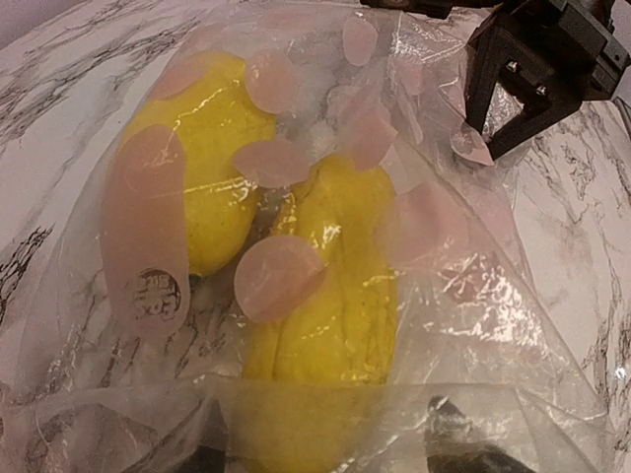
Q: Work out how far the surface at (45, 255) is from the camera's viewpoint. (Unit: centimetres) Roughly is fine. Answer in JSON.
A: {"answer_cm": 12}
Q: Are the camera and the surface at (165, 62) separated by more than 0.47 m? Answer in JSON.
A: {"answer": false}
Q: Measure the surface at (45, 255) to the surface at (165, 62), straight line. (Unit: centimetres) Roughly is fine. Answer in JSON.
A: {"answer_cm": 16}
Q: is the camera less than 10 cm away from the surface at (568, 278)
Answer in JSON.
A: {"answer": false}
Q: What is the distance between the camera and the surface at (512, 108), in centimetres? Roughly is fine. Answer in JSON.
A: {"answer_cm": 17}
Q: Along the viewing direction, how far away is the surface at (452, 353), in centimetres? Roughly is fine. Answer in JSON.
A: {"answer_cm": 13}
